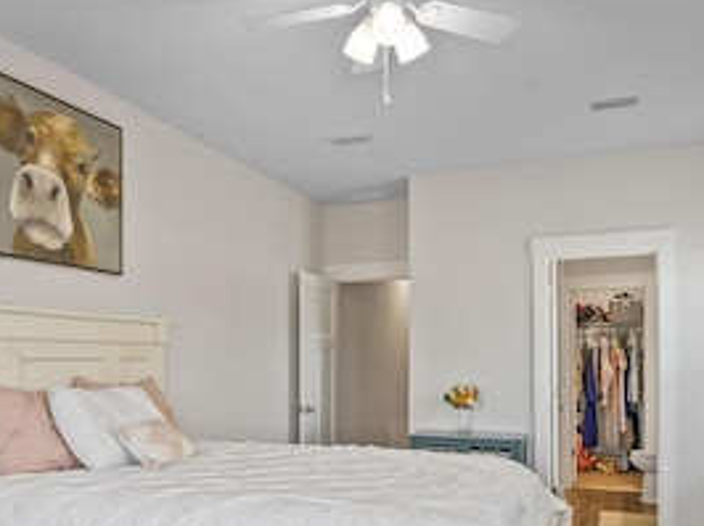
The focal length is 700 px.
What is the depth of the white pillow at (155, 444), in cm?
306.8
